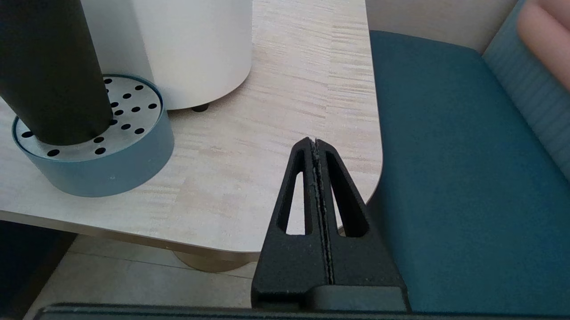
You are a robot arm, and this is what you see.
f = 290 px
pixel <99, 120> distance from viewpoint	242mm
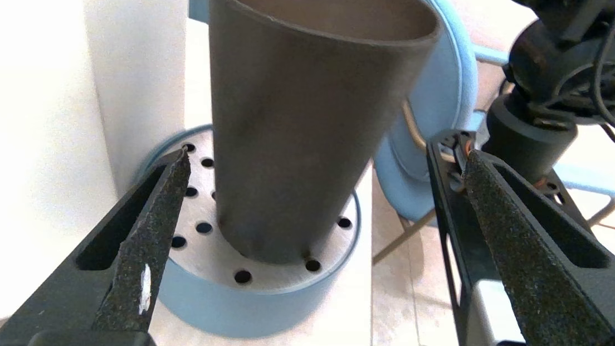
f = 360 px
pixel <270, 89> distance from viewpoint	113mm
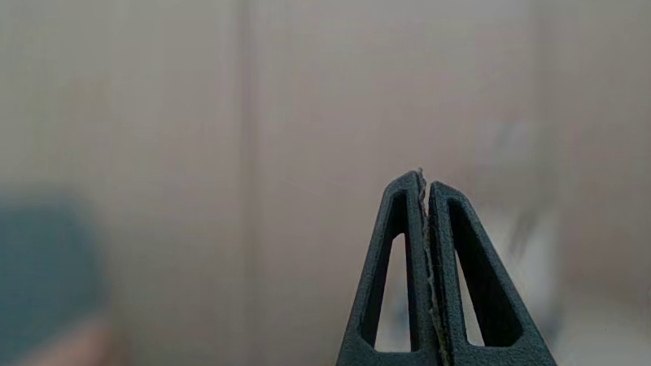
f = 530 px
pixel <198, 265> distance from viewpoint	957mm
